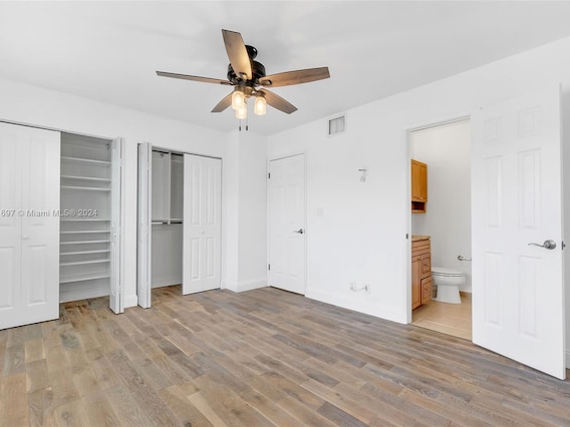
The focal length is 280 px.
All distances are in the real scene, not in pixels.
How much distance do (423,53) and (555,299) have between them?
2218 mm

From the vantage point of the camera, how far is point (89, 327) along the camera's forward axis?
3092 mm

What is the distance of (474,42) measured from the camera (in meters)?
2.28

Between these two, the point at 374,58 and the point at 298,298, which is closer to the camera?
the point at 374,58

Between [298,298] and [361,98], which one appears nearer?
[361,98]

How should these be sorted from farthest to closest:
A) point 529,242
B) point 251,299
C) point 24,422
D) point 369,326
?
point 251,299
point 369,326
point 529,242
point 24,422

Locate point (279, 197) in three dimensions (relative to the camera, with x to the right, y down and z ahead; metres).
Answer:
(-0.09, -0.26, 4.72)

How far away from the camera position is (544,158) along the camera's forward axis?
7.03 feet

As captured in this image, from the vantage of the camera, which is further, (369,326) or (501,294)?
(369,326)

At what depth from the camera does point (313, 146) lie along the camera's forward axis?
4.18 metres

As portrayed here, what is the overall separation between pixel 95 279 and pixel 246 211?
2462mm

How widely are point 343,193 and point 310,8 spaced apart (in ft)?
7.38

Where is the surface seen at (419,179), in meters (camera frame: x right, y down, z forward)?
(2.16, -0.54, 4.48)

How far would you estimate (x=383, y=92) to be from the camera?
3.20 meters

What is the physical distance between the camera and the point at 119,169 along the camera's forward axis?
143 inches

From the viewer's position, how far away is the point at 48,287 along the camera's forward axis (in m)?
3.30

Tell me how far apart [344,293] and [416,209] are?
2.07 m

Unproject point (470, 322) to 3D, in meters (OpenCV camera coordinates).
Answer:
(2.09, 1.23, 3.15)

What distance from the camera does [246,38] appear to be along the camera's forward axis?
2201 mm

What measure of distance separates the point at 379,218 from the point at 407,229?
13.6 inches

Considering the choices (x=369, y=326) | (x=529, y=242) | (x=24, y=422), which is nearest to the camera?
(x=24, y=422)

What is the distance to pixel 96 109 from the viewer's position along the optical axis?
11.6 feet

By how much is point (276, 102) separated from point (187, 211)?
255 centimetres
